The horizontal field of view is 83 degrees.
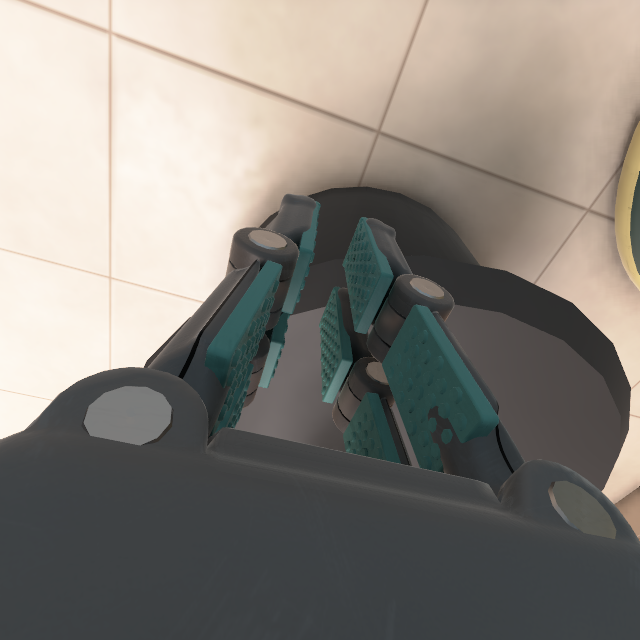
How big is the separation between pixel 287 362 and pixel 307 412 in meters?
0.051

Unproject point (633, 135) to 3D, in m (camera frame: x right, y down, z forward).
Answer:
(0.381, -0.224, 0.440)

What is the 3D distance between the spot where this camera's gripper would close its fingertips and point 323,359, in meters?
0.025

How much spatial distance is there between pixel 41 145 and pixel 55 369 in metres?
0.404

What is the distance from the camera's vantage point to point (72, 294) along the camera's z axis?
58.7cm

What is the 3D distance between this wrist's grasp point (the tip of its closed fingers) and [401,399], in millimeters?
58

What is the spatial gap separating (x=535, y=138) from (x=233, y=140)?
0.383 m

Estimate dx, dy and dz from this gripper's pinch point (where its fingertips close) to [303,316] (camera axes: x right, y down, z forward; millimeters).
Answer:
(-10, 8, 98)

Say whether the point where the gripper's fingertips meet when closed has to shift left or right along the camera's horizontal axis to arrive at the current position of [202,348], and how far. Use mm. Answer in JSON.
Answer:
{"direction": "left", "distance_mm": 17}

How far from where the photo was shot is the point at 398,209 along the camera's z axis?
1.416ft

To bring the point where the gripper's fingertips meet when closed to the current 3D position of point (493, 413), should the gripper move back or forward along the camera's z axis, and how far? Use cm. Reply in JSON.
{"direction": "back", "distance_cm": 6.9}

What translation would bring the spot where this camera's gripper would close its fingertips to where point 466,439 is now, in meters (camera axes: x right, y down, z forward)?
(0.025, 0.030, -0.068)

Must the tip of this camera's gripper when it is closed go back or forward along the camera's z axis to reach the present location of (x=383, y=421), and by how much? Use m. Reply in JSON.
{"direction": "back", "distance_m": 0.036}

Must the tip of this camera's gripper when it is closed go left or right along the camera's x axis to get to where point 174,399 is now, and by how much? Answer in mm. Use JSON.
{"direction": "left", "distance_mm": 16}

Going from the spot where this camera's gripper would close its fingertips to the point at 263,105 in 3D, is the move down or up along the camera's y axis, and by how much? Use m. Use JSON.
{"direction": "up", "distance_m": 0.250}

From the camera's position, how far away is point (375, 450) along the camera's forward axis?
8.8 cm

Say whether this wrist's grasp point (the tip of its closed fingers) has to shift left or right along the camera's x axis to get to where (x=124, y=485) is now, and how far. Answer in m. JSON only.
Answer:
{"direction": "left", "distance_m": 0.016}

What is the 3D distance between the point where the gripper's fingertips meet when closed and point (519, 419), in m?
0.232

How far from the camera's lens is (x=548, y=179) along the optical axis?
1.595ft

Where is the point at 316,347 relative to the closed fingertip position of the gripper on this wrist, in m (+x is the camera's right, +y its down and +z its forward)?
(-0.002, 0.029, 0.112)
